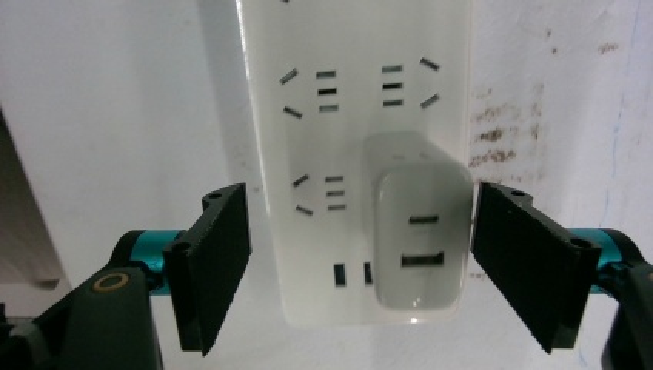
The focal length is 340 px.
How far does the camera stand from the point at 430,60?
0.12 m

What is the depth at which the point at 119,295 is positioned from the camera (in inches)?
2.36

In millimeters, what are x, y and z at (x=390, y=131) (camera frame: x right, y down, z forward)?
(26, -21, 134)

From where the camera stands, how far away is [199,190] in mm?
176

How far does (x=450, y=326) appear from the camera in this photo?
197 millimetres

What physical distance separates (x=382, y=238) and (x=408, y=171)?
0.066 feet

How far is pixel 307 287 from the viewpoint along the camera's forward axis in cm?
15.7

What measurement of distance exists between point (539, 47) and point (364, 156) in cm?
9.6

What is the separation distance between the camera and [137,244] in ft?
0.26

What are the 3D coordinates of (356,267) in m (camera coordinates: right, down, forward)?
(0.014, 0.037, 0.153)

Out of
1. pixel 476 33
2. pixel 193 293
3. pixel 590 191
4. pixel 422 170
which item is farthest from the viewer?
pixel 590 191

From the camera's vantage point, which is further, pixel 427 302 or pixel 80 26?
pixel 80 26

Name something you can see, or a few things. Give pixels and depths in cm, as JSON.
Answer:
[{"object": "strip", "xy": [339, 116], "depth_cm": 13.2}, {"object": "white USB charger", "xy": [419, 232], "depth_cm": 9.4}]

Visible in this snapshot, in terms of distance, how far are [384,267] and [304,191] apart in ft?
0.19

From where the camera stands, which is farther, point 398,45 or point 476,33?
point 476,33

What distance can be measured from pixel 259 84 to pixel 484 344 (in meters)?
0.20

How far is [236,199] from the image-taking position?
97 mm

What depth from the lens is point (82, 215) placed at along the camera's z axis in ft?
0.60
